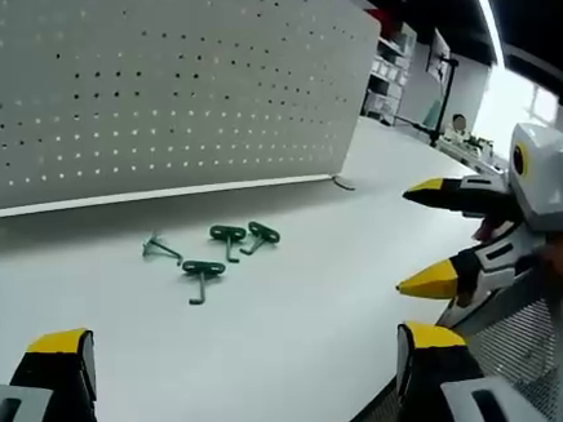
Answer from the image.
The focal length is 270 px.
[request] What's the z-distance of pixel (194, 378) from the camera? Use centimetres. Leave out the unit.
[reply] 17.7
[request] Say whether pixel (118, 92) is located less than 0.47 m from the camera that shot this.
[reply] Yes.
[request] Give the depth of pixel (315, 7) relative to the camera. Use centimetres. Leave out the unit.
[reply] 35.1
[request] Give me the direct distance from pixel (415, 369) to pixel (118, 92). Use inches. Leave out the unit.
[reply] 14.3
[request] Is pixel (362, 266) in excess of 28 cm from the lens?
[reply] Yes.
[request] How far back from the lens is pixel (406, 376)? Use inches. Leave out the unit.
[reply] 3.1
